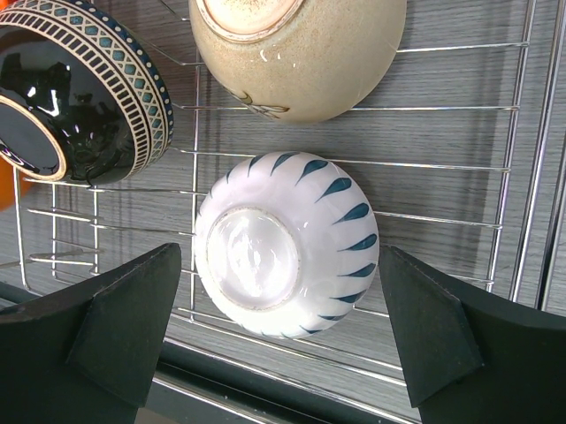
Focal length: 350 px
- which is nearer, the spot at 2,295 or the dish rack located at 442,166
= dish rack located at 442,166
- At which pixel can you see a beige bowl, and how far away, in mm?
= 301,53, 154 mm
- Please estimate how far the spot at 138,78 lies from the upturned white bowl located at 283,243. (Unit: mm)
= 120
